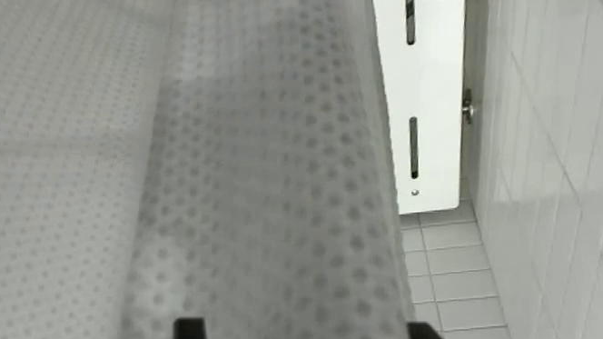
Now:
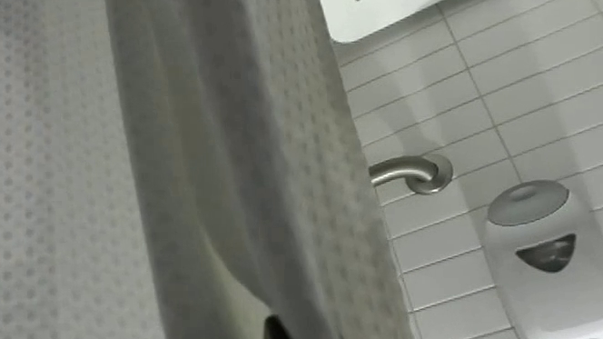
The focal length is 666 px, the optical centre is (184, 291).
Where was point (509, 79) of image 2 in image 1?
hidden
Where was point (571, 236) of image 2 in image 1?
out of view
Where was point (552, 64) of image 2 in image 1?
hidden
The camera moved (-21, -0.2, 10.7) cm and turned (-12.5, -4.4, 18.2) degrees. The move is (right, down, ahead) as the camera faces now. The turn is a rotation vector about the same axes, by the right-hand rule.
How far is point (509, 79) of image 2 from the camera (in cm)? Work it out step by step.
In image 1: hidden, so can't triangulate
Estimated depth: about 123.4 cm
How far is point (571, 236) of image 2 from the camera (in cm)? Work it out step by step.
In image 1: out of view, so can't triangulate
Estimated depth: about 95.2 cm
